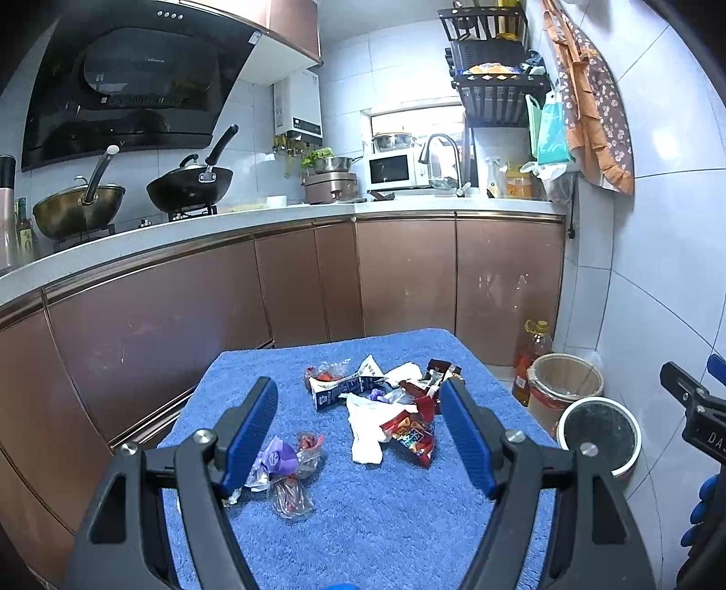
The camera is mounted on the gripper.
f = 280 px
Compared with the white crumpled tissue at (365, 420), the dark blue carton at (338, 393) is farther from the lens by 69 millimetres.
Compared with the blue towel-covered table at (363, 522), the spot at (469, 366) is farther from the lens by 272 millimetres.
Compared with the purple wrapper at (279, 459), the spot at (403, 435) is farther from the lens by 48 millimetres.
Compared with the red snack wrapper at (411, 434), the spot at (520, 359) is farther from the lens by 654 millimetres.
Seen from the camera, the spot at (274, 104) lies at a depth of 1304 millimetres.
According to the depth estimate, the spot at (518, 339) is 1042 millimetres from the camera.
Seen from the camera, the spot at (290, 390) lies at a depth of 493 millimetres.
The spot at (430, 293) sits 1165 millimetres from the camera.
